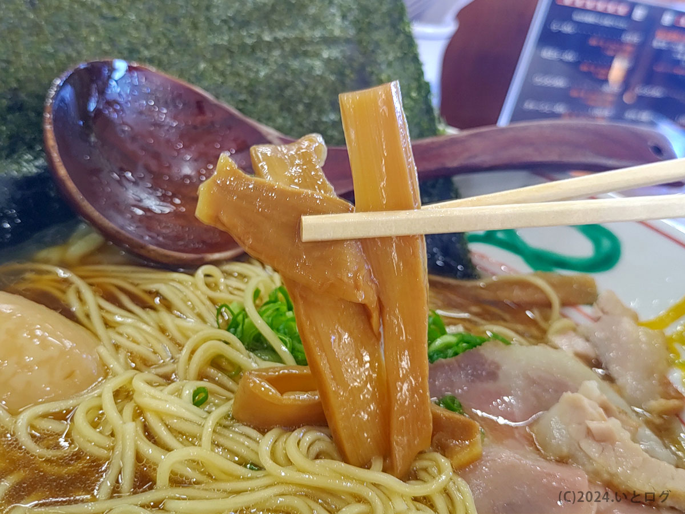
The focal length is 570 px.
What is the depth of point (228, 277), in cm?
14.4
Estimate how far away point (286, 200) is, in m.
0.087
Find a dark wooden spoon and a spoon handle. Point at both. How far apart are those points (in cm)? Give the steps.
Dark wooden spoon: at (187, 131), depth ≈ 15.4 cm
Spoon handle: at (524, 151), depth ≈ 16.1 cm
Offset across the image ≈ 9.3 cm
Depth offset = 16.1 − 15.4 = 0.7 cm
Distance = √(offset across the image² + depth offset²) = √(9.3² + 0.7²) = 9.3 cm
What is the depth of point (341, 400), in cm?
9.4
